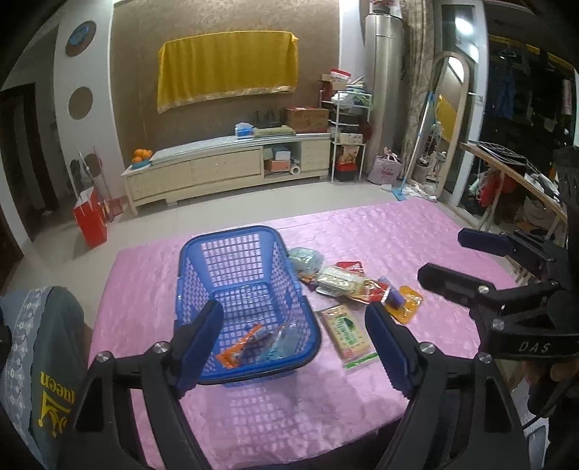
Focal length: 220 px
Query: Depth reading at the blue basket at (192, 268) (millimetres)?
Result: 364 millimeters
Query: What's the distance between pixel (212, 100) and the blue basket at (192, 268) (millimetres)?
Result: 1692 millimeters
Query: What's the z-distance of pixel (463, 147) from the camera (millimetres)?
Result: 571 millimeters
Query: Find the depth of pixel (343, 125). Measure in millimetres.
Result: 1596 millimeters
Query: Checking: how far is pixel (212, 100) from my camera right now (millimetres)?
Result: 1456 millimeters
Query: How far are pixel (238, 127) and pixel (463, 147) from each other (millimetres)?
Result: 1489 millimeters
